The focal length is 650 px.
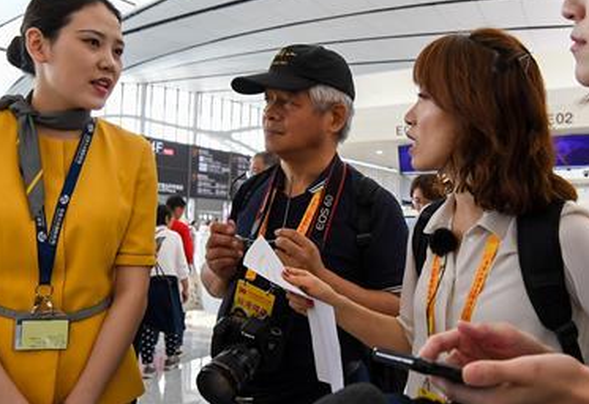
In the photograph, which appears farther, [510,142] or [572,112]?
[572,112]

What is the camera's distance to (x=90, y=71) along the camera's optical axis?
5.69 feet

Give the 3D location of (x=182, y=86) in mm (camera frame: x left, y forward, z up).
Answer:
(3682, 22643, 3857)

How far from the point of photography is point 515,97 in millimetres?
1516

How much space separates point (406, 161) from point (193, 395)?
703cm

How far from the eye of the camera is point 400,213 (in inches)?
78.5

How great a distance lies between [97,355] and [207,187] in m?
14.9

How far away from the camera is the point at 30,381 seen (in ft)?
5.13

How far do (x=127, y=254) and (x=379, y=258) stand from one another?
73cm

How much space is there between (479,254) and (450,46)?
0.51 m

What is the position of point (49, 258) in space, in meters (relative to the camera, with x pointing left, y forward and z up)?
(0.58, 1.61, -0.14)

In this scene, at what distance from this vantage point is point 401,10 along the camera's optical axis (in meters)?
13.0

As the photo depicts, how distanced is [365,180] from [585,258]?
858 millimetres

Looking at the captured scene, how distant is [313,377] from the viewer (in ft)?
6.06

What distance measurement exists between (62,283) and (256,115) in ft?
86.4

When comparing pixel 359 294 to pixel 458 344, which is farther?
pixel 359 294

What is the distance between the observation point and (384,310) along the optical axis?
74.3 inches

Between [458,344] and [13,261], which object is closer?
[458,344]

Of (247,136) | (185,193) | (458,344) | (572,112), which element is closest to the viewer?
(458,344)

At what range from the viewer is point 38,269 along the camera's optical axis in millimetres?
1609

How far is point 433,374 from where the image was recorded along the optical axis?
73 centimetres

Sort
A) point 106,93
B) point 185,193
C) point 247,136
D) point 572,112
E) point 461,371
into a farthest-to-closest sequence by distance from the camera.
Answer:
point 247,136 > point 185,193 > point 572,112 > point 106,93 > point 461,371

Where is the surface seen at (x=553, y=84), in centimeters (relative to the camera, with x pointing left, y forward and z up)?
(-420, 1031, 188)
